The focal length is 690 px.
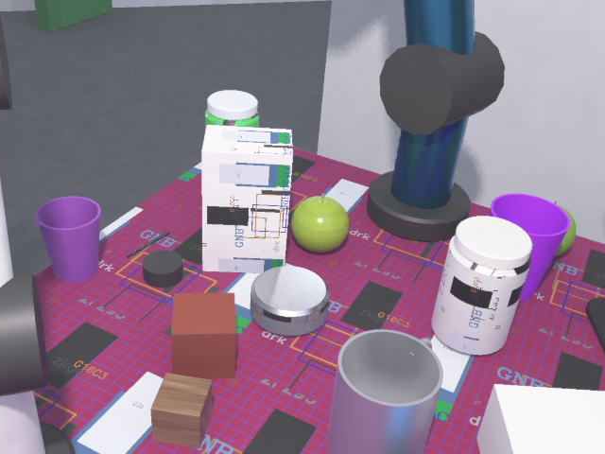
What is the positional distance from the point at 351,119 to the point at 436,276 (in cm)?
62.8

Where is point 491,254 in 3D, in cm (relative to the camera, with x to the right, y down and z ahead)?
(18.0, 2.7, 65.2)

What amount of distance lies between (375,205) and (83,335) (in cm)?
40.1

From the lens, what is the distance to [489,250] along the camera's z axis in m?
0.659

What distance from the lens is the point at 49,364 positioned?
67.0 centimetres

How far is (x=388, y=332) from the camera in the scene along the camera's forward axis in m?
0.592

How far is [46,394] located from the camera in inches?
25.14

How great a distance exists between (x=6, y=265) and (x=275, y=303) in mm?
314

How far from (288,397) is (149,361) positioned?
143 millimetres

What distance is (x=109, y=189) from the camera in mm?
2196

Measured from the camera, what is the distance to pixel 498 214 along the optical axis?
2.657 ft

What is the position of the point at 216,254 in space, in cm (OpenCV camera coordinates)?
(-9.9, 3.2, 79.5)

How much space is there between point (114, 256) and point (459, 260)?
0.404 m

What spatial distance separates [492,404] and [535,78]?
75.9 centimetres

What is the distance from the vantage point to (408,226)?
880 millimetres

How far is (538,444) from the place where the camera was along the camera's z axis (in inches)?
21.24

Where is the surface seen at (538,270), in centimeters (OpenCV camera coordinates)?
(26.8, 5.0, 77.5)

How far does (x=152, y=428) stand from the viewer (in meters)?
0.595
